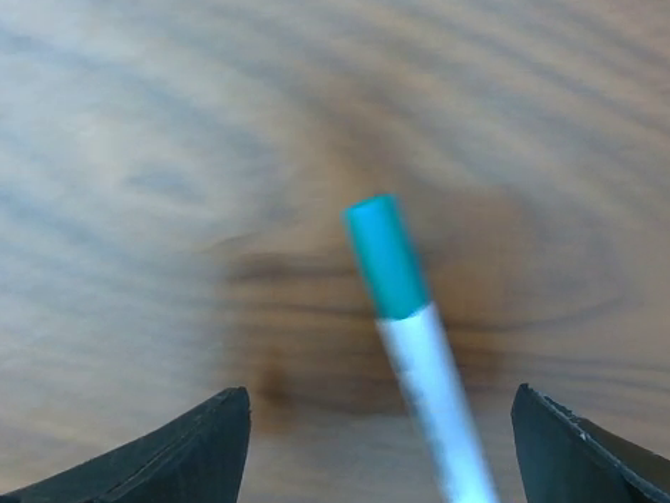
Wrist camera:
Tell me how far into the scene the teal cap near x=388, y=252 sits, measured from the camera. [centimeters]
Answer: 13.8 centimeters
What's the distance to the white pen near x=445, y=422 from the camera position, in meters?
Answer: 0.155 meters
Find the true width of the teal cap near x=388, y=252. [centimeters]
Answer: 1.4 centimeters
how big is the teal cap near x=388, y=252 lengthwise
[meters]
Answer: 0.031 meters
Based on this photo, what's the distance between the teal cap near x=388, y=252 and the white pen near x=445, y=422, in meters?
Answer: 0.050 meters
